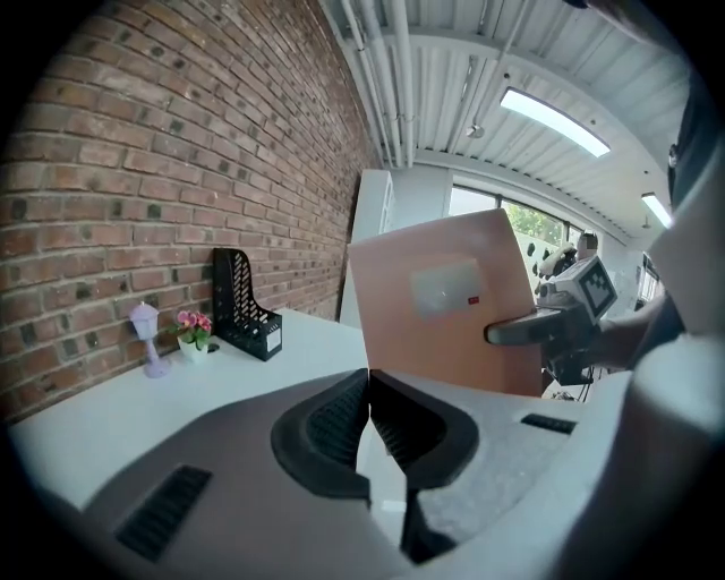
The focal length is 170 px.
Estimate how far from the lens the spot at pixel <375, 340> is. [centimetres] 22.4 centimetres.
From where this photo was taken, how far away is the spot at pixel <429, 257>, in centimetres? 21.0 centimetres.
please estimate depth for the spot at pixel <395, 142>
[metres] 1.633 metres.
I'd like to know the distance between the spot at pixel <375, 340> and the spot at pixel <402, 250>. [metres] 0.125 metres.
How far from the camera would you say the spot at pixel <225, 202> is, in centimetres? 44.7 centimetres.
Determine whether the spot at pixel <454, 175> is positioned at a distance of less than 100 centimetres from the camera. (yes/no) No.
